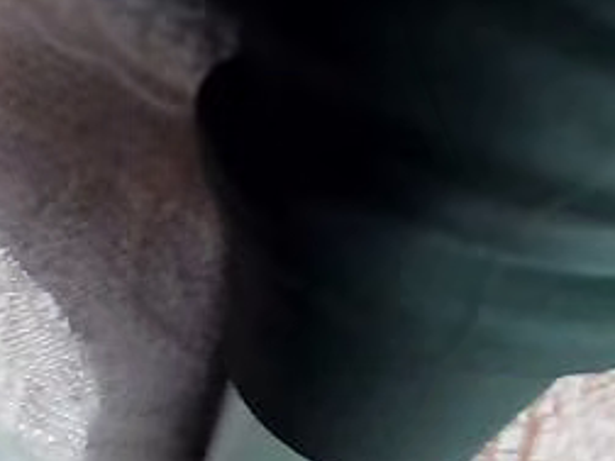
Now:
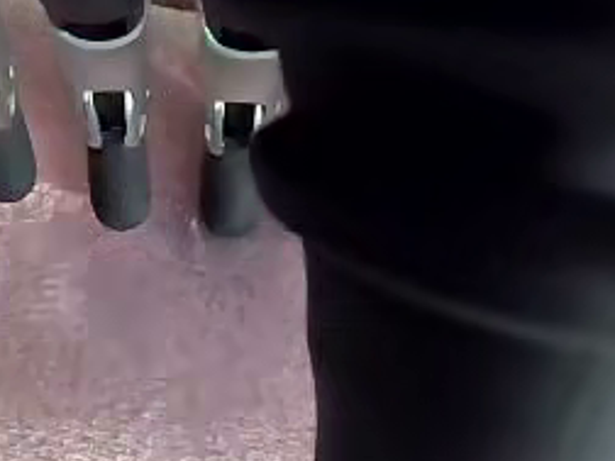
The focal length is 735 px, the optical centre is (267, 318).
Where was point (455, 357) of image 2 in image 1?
on the gripper
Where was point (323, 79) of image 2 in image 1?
on the gripper
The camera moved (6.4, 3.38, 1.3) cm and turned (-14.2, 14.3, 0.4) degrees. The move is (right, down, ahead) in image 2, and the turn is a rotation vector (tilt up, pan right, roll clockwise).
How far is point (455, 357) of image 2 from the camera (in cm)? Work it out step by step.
Same point in image 1: it moves with the camera, so can't triangulate
Depth by eye ≈ 6.1 cm
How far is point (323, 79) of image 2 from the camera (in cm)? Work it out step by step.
Same point in image 1: it moves with the camera, so can't triangulate
Depth by eye ≈ 6.0 cm
